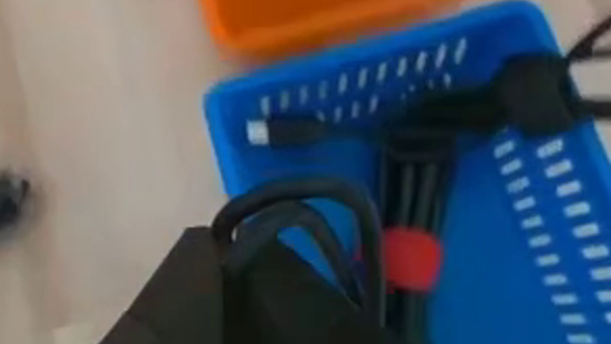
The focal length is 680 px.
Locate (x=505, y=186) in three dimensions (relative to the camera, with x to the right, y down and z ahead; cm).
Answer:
(7.2, 0.5, 27.6)

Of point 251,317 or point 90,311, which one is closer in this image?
point 251,317

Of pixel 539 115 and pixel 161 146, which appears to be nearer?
pixel 539 115

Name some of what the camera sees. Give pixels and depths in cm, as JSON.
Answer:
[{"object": "blue basket", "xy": [474, 186], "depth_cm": 28.1}]

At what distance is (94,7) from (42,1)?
0.081 feet

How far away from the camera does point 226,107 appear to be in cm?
22.6

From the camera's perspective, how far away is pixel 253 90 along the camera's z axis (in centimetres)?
22.5

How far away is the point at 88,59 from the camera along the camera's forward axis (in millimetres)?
280

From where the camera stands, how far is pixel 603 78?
297 millimetres

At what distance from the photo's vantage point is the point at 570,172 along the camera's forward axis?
241 millimetres

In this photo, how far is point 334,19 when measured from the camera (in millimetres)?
231

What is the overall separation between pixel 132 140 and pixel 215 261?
0.643 feet

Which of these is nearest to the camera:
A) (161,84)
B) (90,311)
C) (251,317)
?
(251,317)

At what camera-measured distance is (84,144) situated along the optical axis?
0.895 feet

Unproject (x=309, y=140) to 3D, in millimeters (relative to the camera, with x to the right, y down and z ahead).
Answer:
(0, -12, 259)

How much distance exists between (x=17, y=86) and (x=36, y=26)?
29 mm

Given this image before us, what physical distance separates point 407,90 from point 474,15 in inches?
1.36

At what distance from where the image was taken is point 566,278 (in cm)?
25.8
